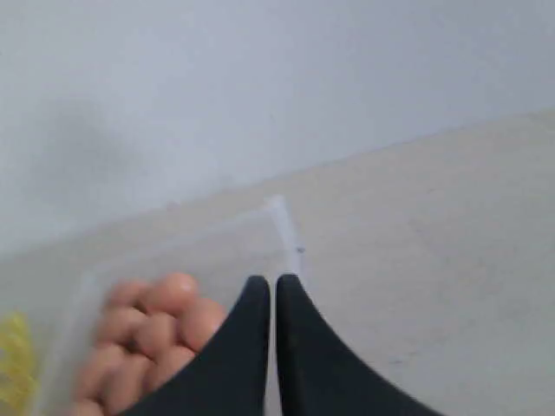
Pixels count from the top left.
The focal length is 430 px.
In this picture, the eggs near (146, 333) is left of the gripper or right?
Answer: left
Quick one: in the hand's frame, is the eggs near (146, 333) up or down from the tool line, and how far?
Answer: down: 18.6 centimeters
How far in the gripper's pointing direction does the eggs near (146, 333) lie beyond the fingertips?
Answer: 22.0 centimeters
